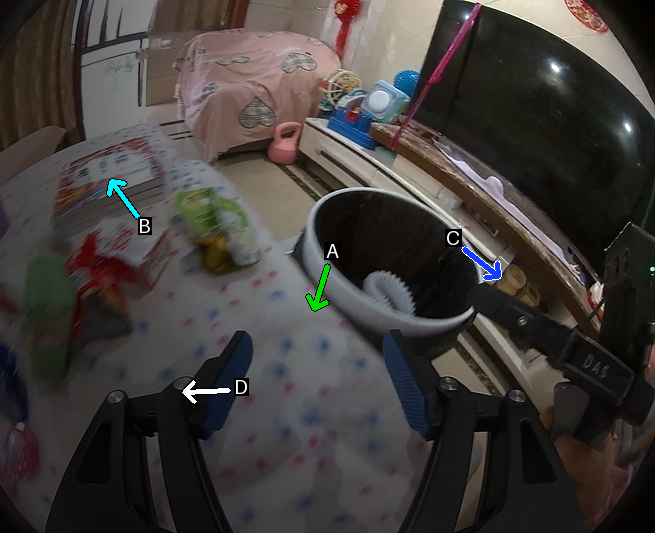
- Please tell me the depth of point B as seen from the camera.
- 222 mm
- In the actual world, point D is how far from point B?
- 302 mm
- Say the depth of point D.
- 67 mm
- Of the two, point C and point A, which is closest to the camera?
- point A
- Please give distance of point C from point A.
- 792 mm
